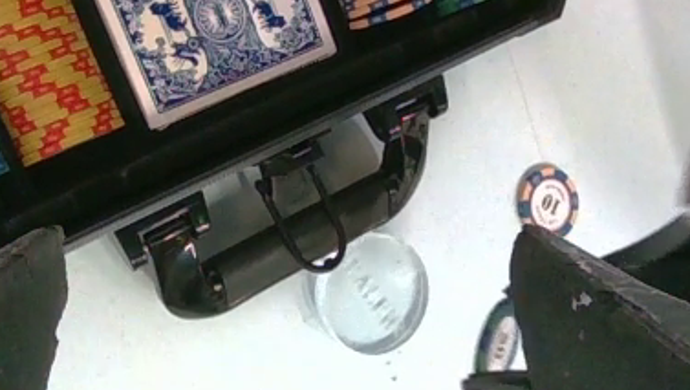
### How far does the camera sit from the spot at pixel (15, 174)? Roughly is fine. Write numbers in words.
Two hundred eighty millimetres.

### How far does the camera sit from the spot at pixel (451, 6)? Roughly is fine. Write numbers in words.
Three hundred fifty-seven millimetres.

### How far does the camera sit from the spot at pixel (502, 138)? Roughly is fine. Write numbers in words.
Four hundred twenty millimetres.

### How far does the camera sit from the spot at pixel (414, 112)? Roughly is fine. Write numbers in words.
Three hundred forty-five millimetres.

